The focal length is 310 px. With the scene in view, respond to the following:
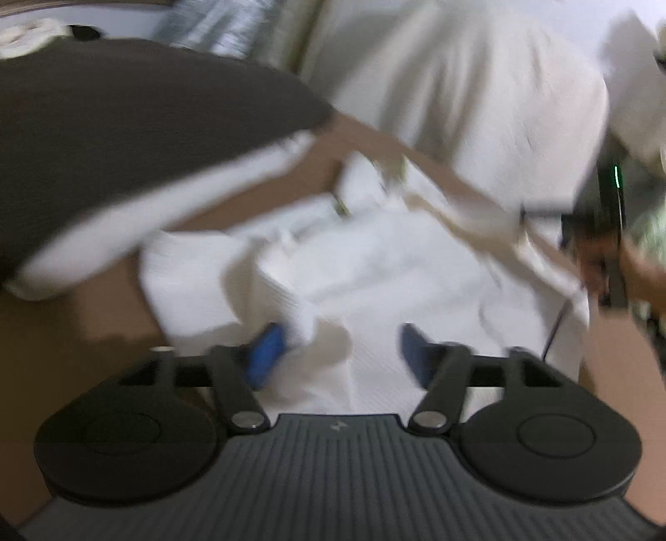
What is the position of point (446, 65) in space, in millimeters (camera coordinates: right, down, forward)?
(288, -537, 668)

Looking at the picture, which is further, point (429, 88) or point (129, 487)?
point (429, 88)

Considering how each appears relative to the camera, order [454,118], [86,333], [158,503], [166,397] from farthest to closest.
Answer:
[454,118]
[86,333]
[166,397]
[158,503]

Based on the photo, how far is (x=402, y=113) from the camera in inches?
30.12

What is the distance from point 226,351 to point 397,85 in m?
0.893

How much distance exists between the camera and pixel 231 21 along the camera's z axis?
0.709 metres

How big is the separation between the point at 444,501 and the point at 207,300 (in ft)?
0.550

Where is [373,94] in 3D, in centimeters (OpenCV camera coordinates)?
(10.3, -49.8, 79.5)

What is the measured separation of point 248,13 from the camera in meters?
0.726

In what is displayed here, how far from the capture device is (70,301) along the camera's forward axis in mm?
137

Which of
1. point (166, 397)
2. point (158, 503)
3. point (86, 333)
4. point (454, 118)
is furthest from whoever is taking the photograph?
point (454, 118)

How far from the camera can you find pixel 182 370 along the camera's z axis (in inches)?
3.25

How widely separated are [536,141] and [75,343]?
3.273 feet

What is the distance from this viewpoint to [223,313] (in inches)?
6.82

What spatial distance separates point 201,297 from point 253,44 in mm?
1037

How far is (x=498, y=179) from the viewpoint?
2.452 ft

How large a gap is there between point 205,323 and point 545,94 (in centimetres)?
97.6

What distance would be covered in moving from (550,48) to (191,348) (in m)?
1.080

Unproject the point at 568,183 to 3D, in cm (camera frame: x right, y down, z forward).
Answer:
(72.1, -26.5, 75.7)

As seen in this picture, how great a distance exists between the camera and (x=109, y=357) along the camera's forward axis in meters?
0.129

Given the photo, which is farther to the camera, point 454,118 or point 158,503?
point 454,118

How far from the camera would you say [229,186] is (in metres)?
0.264

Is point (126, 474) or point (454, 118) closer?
point (126, 474)
